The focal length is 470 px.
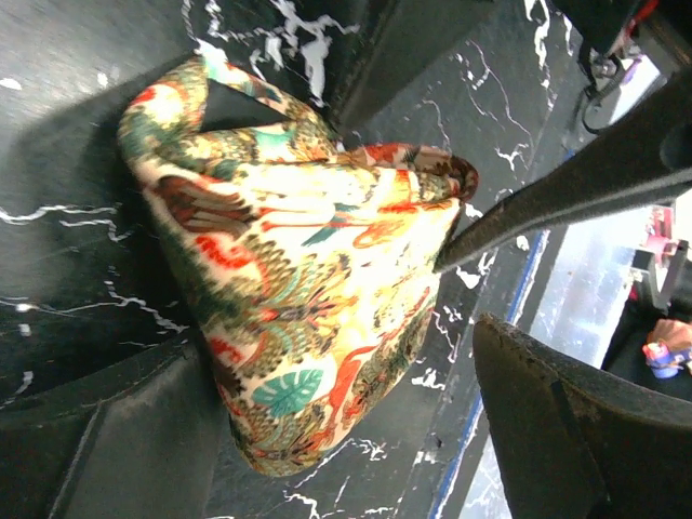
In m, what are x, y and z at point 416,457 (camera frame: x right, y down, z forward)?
(0.045, 0.124, 0.290)

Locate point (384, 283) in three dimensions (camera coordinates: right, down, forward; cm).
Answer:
(0.9, 0.6, 10.8)

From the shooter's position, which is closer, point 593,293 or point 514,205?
point 514,205

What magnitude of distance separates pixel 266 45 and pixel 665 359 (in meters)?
0.919

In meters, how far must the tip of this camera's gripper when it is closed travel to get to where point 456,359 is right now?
0.167

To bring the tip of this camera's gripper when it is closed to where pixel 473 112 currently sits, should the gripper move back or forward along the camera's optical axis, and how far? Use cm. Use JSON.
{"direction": "forward", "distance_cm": 8.2}

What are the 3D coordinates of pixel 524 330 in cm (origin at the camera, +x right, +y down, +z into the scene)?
(14.8, 5.9, 38.0)

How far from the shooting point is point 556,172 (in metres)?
0.104

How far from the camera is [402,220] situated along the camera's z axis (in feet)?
0.335

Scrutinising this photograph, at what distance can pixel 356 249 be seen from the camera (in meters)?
0.096

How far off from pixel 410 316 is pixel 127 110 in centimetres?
8.6

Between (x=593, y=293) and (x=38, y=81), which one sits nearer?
(x=38, y=81)

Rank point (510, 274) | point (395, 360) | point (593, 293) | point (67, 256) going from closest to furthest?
point (67, 256) < point (395, 360) < point (510, 274) < point (593, 293)

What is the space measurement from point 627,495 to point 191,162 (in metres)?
0.090

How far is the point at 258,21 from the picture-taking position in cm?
13.2

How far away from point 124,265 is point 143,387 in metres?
0.046

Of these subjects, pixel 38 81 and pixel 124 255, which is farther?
pixel 124 255

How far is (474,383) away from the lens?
0.333 metres

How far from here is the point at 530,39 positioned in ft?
0.846

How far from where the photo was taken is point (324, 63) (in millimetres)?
153

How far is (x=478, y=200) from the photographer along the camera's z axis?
0.854 ft

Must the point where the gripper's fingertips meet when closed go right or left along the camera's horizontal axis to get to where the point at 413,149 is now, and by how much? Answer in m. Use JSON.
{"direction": "right", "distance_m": 0.020}

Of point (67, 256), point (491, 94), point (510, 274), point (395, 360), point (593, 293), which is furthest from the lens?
point (593, 293)

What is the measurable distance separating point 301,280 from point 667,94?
7.5 centimetres

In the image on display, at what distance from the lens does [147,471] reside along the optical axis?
3.46 inches

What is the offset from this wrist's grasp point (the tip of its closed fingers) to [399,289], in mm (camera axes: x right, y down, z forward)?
(11, -12, -34)

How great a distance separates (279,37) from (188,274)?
0.267 feet
